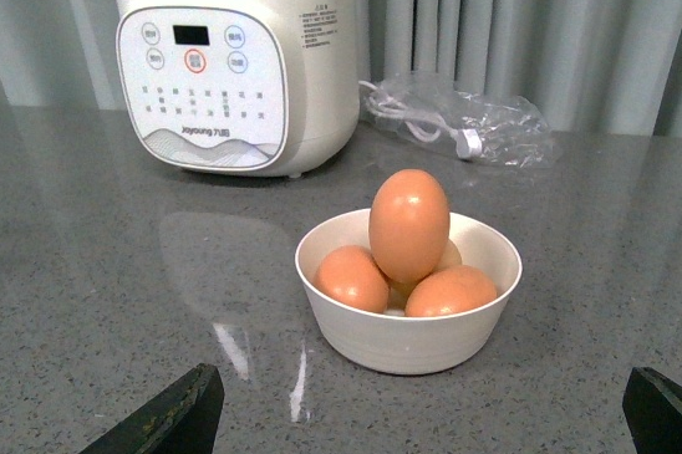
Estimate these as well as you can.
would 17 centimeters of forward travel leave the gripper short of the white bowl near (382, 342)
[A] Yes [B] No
[B] No

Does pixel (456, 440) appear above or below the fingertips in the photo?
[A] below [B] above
[A] below

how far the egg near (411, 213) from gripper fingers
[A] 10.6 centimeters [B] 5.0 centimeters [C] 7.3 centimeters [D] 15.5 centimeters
[D] 15.5 centimeters

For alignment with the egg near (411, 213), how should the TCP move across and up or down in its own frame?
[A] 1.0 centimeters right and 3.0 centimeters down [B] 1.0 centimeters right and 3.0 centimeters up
[A] 1.0 centimeters right and 3.0 centimeters down

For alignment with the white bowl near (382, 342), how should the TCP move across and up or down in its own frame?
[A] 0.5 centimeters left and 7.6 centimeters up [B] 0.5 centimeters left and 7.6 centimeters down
[B] 0.5 centimeters left and 7.6 centimeters down

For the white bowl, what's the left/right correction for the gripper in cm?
0.5 centimeters left

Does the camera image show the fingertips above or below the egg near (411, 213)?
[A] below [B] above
[A] below

